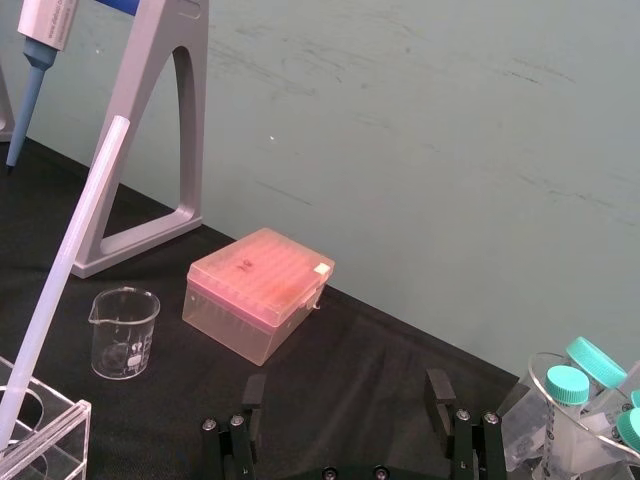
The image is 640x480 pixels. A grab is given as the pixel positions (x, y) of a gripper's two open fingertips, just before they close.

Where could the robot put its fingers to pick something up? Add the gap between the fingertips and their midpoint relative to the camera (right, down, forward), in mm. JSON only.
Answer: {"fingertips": [[69, 337], [171, 339]], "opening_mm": 61, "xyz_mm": [-133, 61, 258]}

